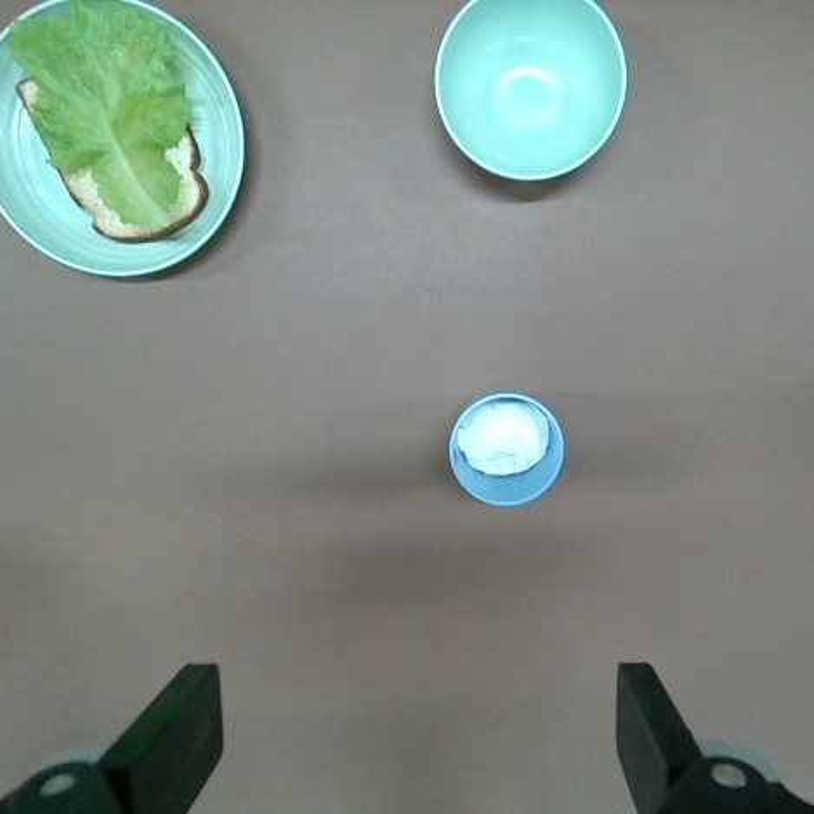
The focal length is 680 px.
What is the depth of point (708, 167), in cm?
53.4
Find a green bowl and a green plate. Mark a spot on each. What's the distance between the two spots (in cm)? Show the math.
Green bowl: pixel (530, 70), depth ≈ 50.8 cm
Green plate: pixel (28, 191), depth ≈ 51.2 cm
Gap across the image ≈ 39.5 cm
Depth gap = 51.2 − 50.8 = 0.4 cm
Distance = √(gap across the image² + depth gap²) = √(39.5² + 0.4²) = 39.5 cm
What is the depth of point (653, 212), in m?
0.54
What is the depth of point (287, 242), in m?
0.54
